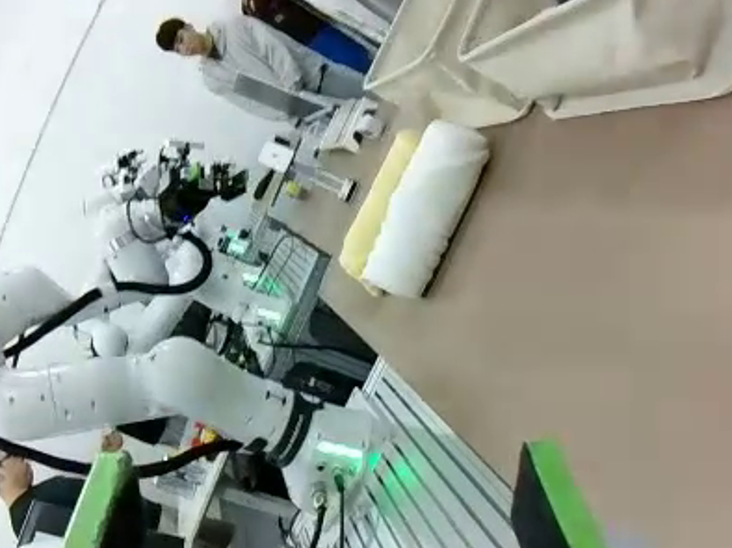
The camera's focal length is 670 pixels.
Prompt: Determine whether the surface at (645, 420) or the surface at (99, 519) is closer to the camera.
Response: The surface at (99, 519).

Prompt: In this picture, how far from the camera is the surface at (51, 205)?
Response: 414.7 centimeters.

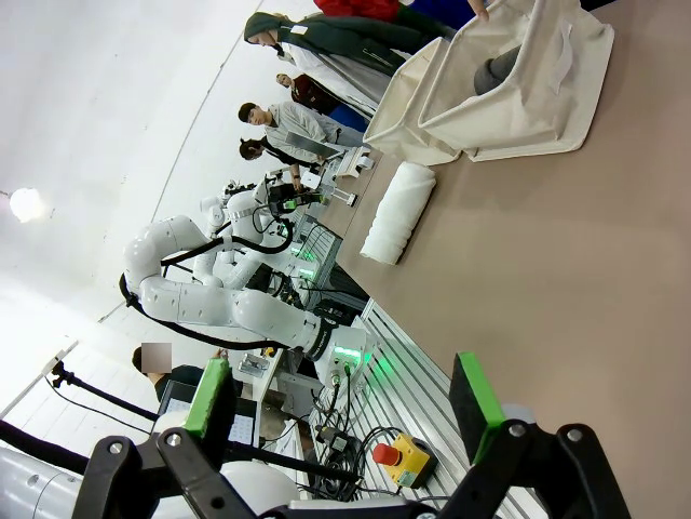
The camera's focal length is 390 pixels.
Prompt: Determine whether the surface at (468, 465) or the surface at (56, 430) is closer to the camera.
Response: The surface at (468, 465).

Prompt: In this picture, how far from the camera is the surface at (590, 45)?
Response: 38.7 centimeters.

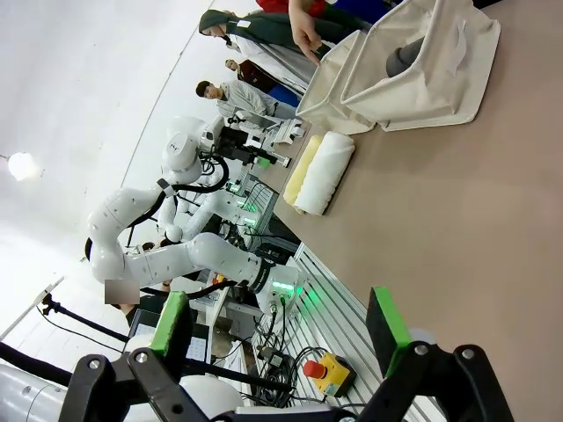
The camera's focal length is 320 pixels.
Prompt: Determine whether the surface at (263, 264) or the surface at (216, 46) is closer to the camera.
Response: The surface at (263, 264).

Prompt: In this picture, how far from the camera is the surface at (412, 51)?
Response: 49.4 centimeters.

